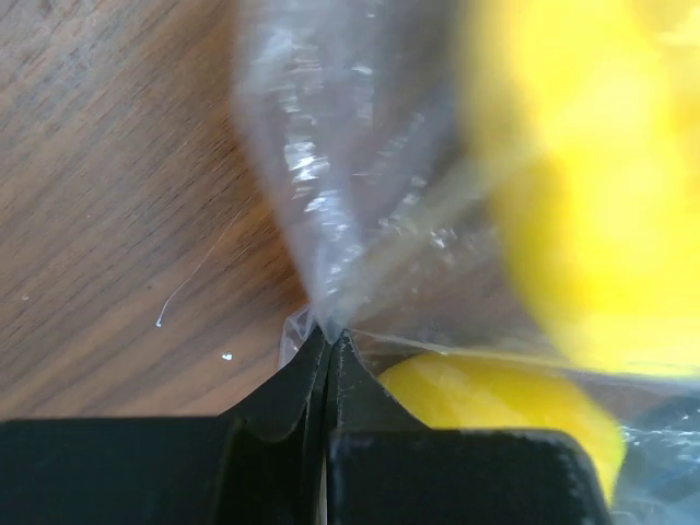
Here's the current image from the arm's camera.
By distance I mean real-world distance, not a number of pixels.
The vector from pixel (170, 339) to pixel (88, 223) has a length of 5 centimeters.
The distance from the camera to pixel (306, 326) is 15 centimeters.
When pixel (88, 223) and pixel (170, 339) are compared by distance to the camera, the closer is pixel (88, 223).
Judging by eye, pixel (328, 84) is 11 centimeters from the camera.
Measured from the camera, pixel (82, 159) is 10 centimeters away.
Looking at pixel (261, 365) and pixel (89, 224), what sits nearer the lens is pixel (89, 224).
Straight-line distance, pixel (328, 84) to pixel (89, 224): 7 centimeters.
